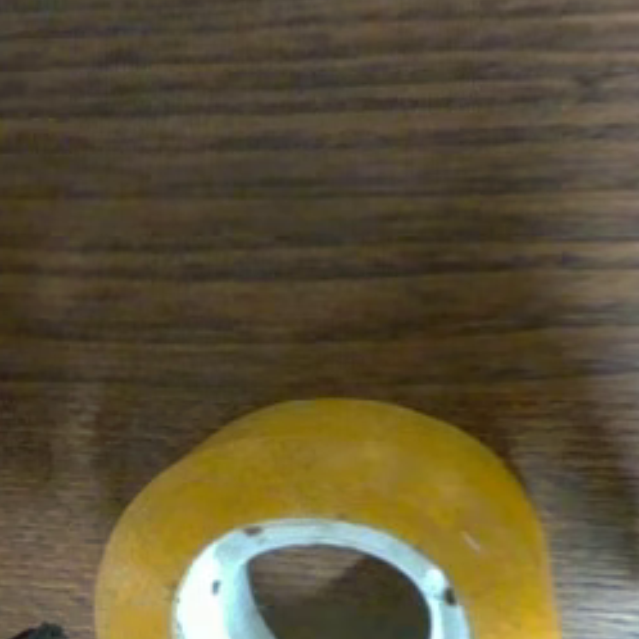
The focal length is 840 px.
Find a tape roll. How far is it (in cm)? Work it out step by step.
Position in the image: (324, 463)
Endpoints: (96, 614), (555, 614)
Apparent size = 555 - 96 = 459 px
Physical size: about 5.6 cm
Depth = focal length * physical size / apparent size = 840 * 5.6 / 459 = 10.2 cm
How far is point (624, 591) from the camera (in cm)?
11.2
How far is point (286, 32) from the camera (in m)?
0.10
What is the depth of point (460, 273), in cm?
10.6
